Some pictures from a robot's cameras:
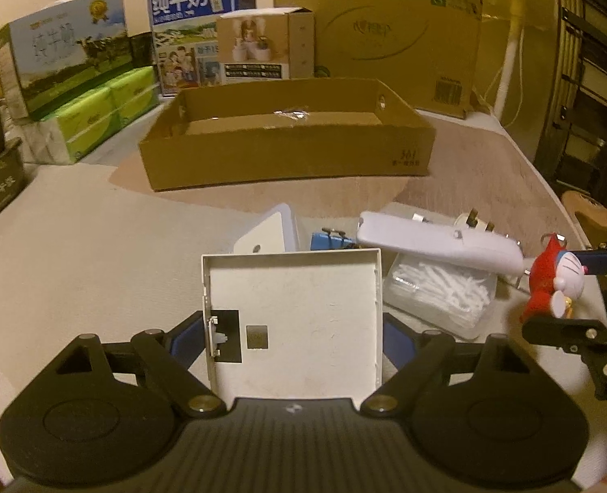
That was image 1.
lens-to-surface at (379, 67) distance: 19.8 inches
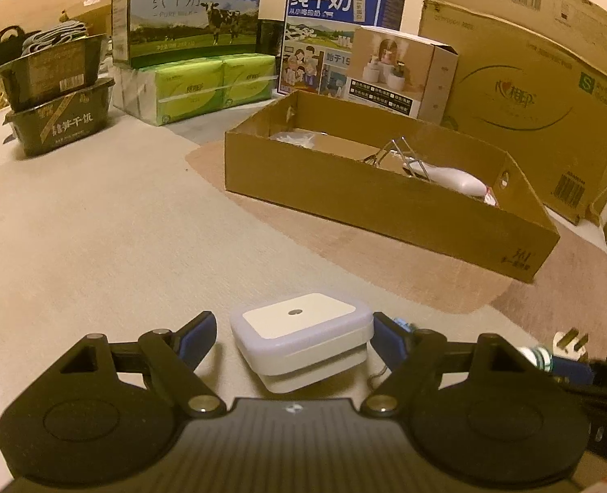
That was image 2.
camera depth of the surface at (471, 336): 8.0 inches
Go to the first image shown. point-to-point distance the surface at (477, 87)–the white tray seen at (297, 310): 45.5 inches
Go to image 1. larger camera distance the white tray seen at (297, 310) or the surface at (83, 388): the white tray seen at (297, 310)
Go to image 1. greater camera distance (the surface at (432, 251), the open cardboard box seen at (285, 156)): the open cardboard box seen at (285, 156)
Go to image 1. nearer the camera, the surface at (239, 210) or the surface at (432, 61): the surface at (239, 210)
